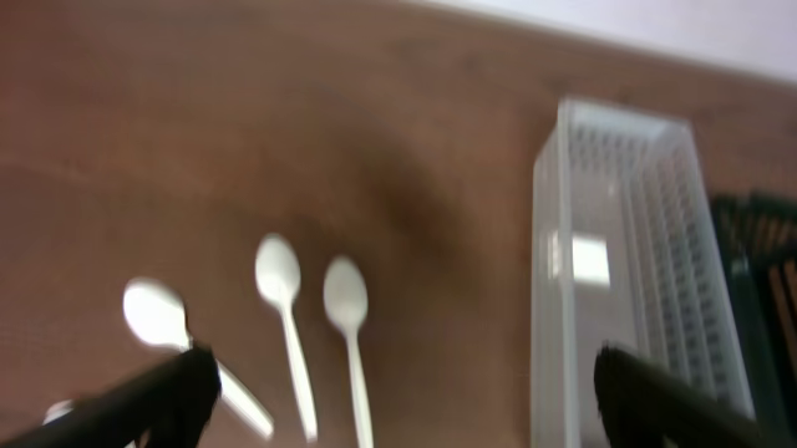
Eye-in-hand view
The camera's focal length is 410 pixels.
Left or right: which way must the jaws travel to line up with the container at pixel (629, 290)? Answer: right
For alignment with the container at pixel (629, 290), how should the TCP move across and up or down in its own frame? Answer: right: 227 mm, then down: 162 mm
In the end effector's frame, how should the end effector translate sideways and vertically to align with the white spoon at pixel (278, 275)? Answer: left: 109 mm, then down: 126 mm
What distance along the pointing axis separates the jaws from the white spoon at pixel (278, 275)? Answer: 231 mm
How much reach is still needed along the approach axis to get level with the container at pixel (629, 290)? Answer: 260 mm
